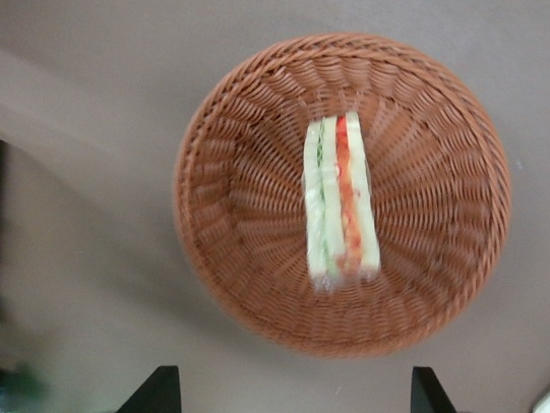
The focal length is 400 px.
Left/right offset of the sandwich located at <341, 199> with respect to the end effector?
It comes to 2.3 cm right.
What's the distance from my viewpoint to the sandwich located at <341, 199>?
It's roughly 29.7 cm from the lens.
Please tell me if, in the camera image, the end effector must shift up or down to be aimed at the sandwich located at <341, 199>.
Shift up.
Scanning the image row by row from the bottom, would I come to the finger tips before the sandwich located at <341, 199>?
Yes.
